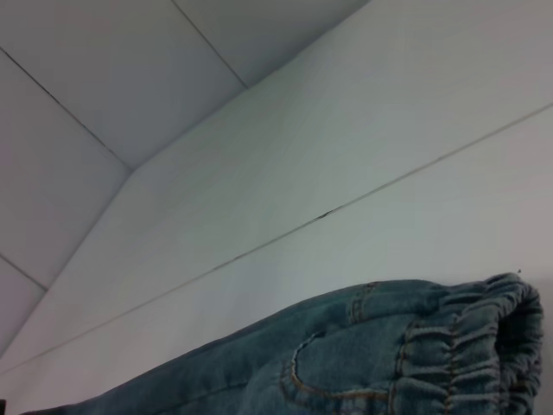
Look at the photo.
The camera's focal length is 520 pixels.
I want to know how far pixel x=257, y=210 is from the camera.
0.598 metres.
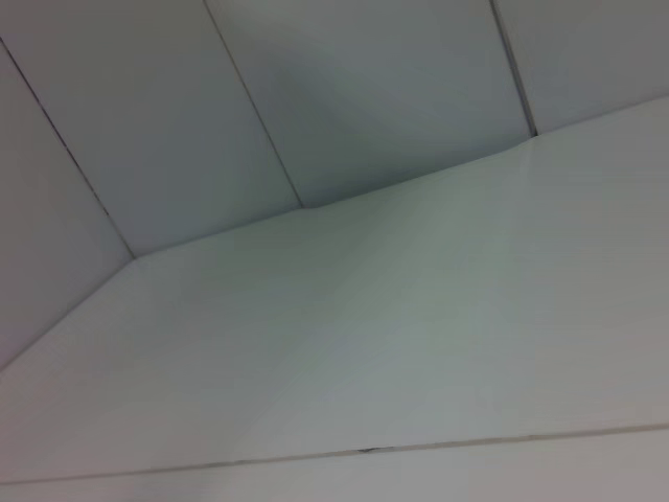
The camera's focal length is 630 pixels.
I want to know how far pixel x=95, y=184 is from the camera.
1.165 metres.
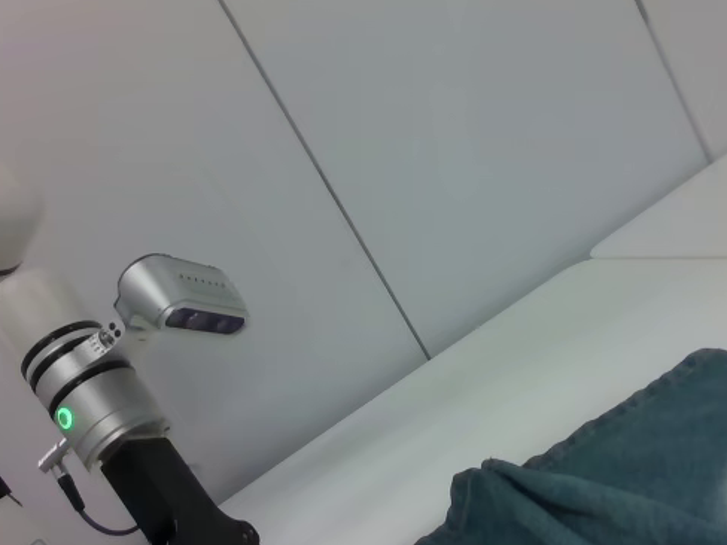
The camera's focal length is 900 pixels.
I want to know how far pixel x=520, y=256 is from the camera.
0.951 metres.
